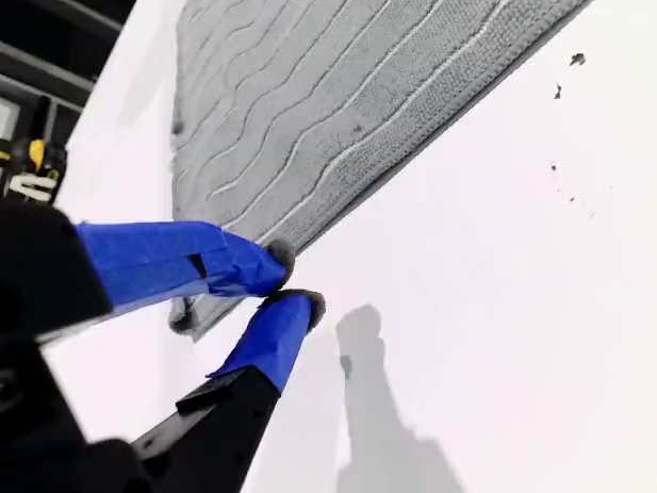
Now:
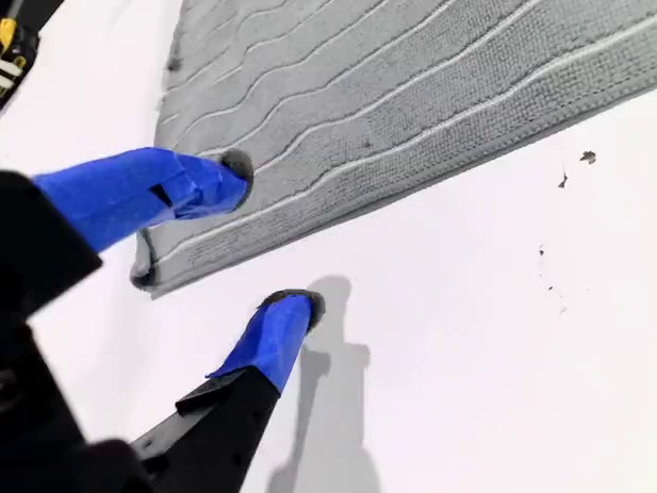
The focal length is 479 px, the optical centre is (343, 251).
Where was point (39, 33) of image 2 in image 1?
[66, 147]
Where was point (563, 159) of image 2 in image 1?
[554, 70]
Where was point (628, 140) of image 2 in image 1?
[612, 25]
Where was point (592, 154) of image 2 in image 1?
[581, 56]
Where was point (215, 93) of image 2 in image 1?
[216, 137]
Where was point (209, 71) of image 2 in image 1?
[208, 121]
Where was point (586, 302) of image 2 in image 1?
[613, 200]
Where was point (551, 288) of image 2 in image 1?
[572, 199]
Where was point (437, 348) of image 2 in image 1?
[468, 300]
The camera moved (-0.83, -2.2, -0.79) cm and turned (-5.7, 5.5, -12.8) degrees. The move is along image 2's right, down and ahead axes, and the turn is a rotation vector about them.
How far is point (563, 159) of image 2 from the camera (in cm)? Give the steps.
Same point in image 1: (554, 70)
Lens distortion: small
With the camera's turn undone = (554, 70) rotated by (5.7, -5.5, 12.8) degrees = (548, 69)
Disparity in y = 69 - 159 = -90 px
Pixels from centre = 69 - 251 = -182 px
Depth = (focal length · move down - pixels from centre · move ahead) / disparity = (479 · (-2.2) - (-182) · (-0.79)) / (-90) = (-1053.8 - 143.78) / (-90) = -1197.58 / (-90) = 13.3 cm
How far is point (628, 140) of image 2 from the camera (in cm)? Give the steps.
Same point in image 1: (612, 25)
Lens distortion: small
With the camera's turn undone = (612, 25) rotated by (5.7, -5.5, 12.8) degrees = (613, 39)
Disparity in y = 39 - 140 = -101 px
Pixels from centre = 39 - 251 = -212 px
Depth = (focal length · move down - pixels from centre · move ahead) / disparity = (479 · (-2.2) - (-212) · (-0.79)) / (-101) = (-1053.8 - 167.48) / (-101) = -1221.28 / (-101) = 12.1 cm
